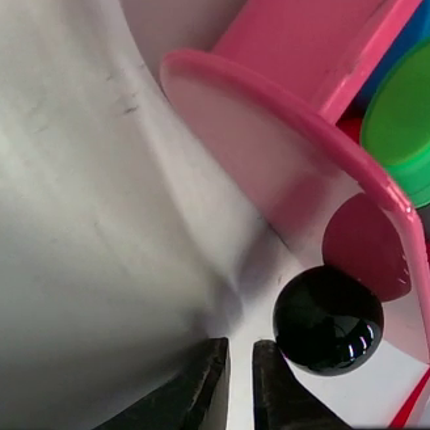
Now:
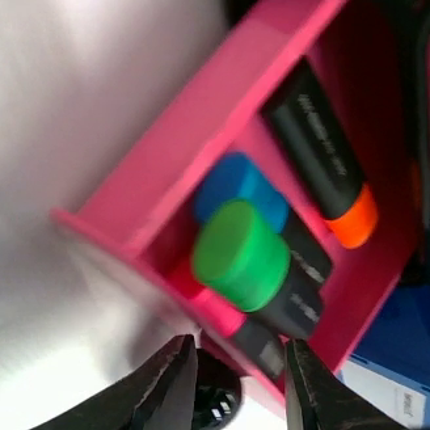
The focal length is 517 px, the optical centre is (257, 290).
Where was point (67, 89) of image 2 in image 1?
out of view
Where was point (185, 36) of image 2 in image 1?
out of view
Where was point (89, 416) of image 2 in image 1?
on the gripper
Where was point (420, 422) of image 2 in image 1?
out of view
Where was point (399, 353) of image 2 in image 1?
out of view
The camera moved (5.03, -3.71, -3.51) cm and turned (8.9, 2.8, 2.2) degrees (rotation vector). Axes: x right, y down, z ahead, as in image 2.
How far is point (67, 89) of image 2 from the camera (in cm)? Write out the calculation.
Same point in image 1: out of view, so can't triangulate
Estimated depth: about 12.7 cm
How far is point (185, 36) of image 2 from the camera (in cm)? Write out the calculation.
Same point in image 1: out of view, so can't triangulate
Estimated depth: about 15.4 cm
